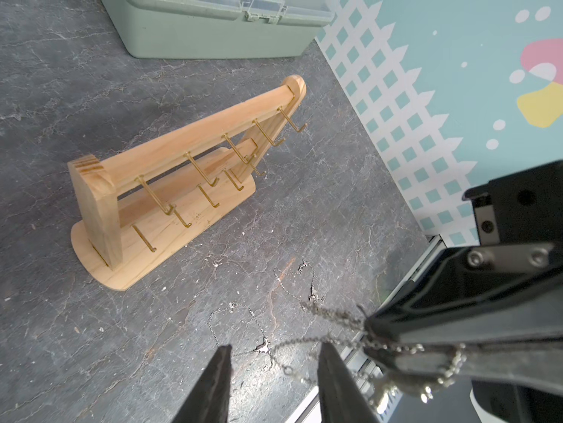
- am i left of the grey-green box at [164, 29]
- no
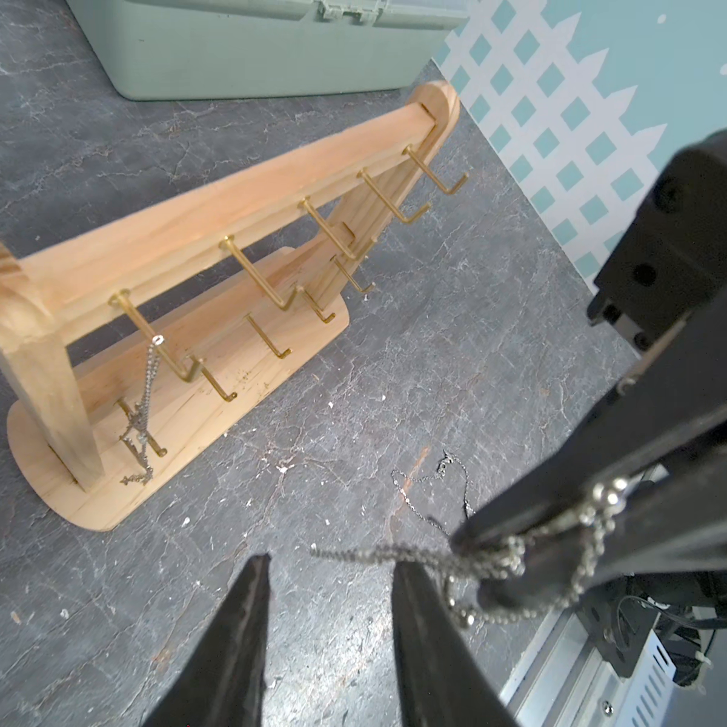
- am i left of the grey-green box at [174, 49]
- no
